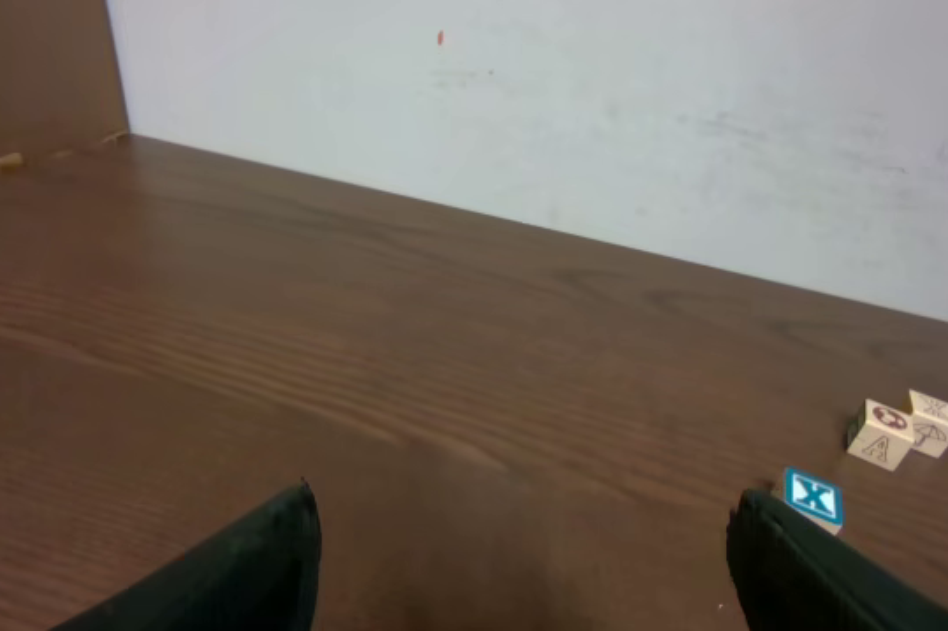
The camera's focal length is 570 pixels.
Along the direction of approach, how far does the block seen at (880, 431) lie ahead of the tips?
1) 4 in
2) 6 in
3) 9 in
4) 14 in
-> 3
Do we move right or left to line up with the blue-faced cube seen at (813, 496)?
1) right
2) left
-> 1
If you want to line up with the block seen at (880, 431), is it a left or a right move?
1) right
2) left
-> 1
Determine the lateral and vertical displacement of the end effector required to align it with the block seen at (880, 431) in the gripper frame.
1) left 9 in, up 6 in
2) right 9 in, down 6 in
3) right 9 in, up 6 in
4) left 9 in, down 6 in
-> 2
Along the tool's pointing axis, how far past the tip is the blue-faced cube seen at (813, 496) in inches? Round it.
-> 6 in
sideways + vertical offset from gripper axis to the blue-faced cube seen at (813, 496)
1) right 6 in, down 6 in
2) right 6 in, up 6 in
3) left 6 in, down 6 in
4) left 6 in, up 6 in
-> 1
